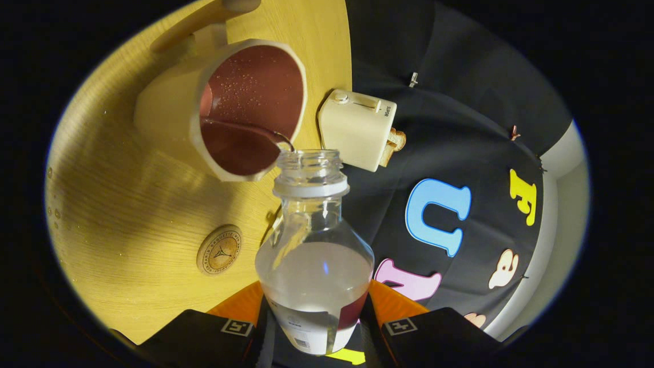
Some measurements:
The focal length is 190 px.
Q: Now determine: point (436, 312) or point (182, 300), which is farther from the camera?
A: It's point (182, 300).
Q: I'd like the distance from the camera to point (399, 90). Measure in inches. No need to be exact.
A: Roughly 32 inches from the viewpoint.
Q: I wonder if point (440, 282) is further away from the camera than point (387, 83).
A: no
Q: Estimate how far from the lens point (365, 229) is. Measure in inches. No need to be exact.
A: Point (365, 229) sits about 26 inches away.
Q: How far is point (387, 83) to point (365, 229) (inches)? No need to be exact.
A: Straight line: 33 inches.
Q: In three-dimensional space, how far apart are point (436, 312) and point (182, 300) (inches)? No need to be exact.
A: Around 11 inches.
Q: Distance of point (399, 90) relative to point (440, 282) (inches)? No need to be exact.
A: Roughly 42 inches.
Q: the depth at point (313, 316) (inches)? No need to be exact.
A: I'd say 3 inches.
